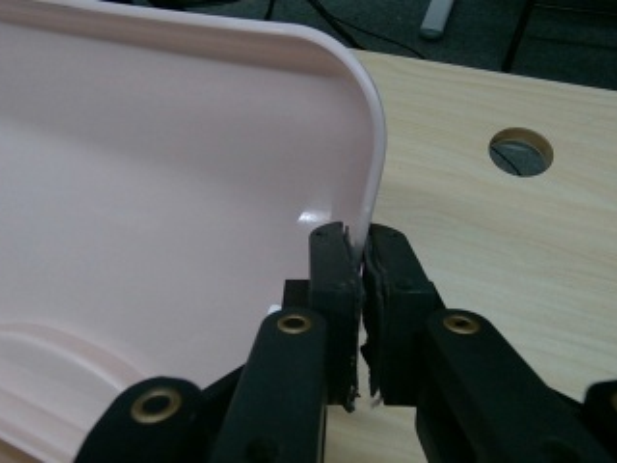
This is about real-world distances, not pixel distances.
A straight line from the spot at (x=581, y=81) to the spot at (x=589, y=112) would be 1.030m long.
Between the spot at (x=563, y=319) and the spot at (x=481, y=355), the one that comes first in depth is the spot at (x=481, y=355).
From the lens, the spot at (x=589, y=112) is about 0.344m away.
